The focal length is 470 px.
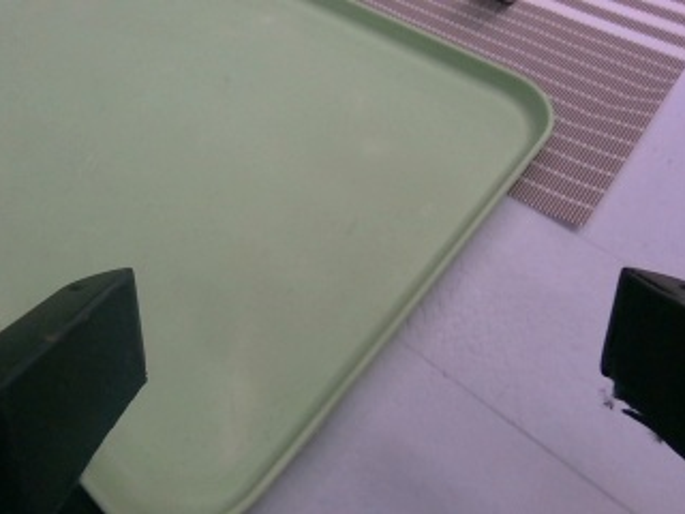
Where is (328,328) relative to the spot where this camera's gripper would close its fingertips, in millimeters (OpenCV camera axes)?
(-11, 23, 76)

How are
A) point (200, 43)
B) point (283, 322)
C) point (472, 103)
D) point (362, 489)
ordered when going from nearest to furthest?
1. point (362, 489)
2. point (283, 322)
3. point (472, 103)
4. point (200, 43)

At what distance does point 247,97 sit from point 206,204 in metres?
0.07

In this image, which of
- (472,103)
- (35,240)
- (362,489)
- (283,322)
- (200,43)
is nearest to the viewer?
(362,489)

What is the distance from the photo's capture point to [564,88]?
26.4 centimetres

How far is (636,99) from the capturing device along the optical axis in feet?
0.85

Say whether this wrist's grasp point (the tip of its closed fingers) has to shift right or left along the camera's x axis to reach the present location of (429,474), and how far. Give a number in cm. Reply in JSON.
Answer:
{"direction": "right", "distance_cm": 2.5}

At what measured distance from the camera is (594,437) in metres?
0.17

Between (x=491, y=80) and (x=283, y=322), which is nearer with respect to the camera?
(x=283, y=322)

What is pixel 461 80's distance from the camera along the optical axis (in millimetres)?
261

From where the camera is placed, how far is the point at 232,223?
0.22 metres

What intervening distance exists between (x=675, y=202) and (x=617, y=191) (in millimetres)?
26

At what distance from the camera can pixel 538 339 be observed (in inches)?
7.43

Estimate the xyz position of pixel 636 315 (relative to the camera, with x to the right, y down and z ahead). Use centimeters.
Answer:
(5.3, 1.1, 8.6)

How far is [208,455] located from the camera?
16.5cm

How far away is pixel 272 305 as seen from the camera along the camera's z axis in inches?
7.67

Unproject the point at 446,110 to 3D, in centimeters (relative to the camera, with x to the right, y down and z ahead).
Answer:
(5.5, -7.8, 25.0)

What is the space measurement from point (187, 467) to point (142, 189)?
134 mm

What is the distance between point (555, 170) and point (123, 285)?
0.21m

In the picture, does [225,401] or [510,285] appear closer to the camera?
[225,401]

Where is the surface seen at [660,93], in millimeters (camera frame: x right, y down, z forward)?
(176, -91, 261)

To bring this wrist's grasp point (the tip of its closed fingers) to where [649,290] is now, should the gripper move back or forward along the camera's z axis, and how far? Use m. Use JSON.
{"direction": "back", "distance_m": 0.030}

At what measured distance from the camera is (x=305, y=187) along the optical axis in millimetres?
226

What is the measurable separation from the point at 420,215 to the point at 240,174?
91 mm

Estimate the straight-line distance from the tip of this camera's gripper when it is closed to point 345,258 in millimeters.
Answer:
93

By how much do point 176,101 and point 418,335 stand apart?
186mm

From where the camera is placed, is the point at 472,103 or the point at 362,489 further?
the point at 472,103
